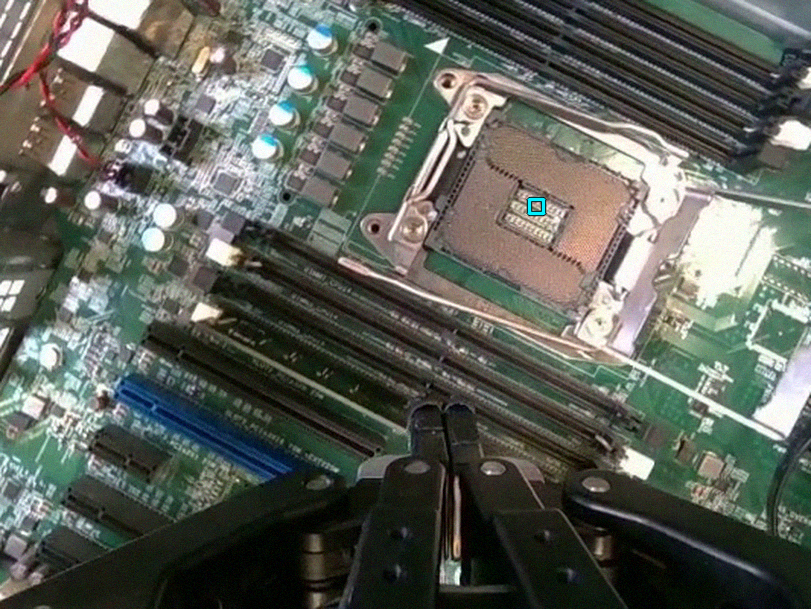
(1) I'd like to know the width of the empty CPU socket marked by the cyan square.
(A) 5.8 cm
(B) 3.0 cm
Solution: (A)
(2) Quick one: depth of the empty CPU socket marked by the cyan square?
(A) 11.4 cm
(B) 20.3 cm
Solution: (B)
